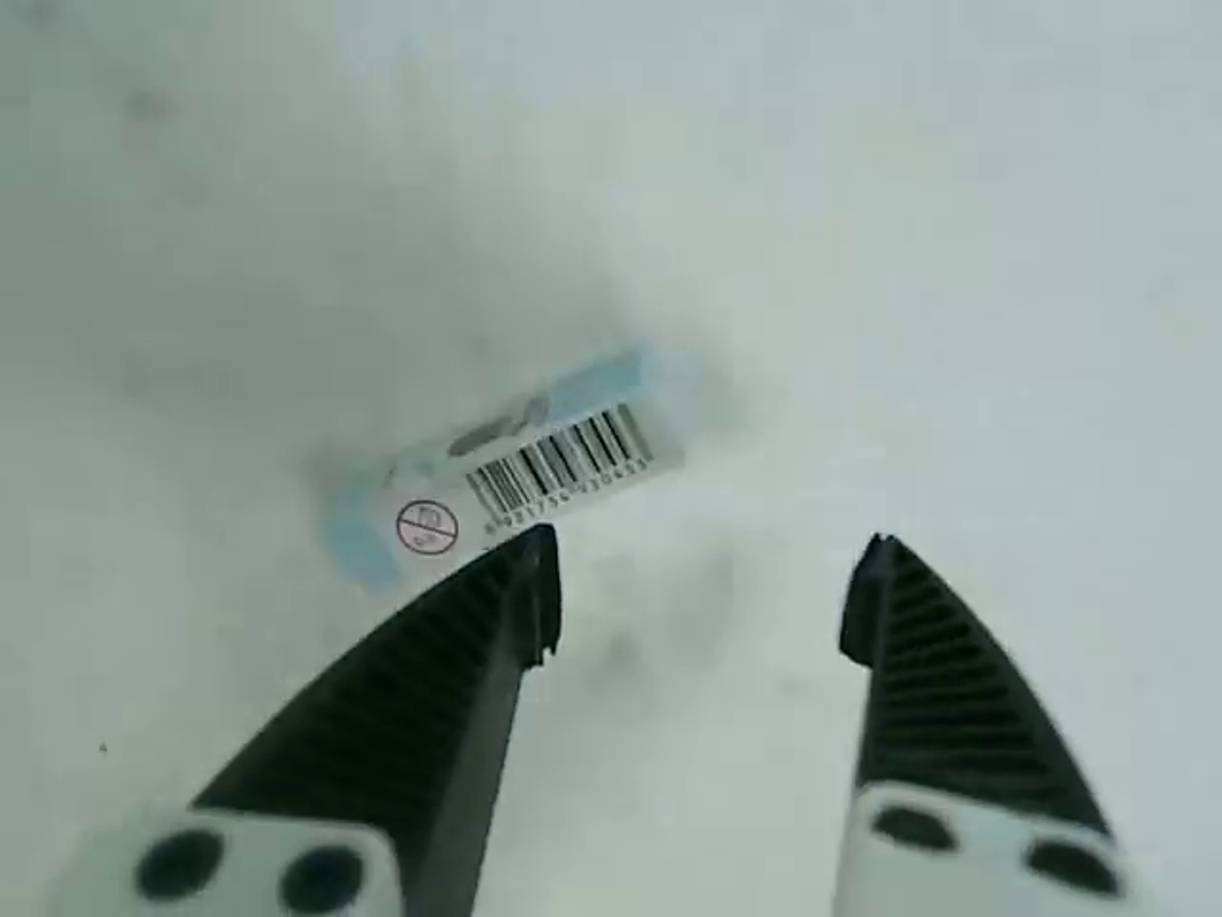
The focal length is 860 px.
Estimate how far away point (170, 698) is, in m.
0.190
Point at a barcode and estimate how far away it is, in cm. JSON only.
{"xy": [600, 449], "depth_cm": 16.8}
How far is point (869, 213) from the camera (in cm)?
15.3
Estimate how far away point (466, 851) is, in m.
0.096
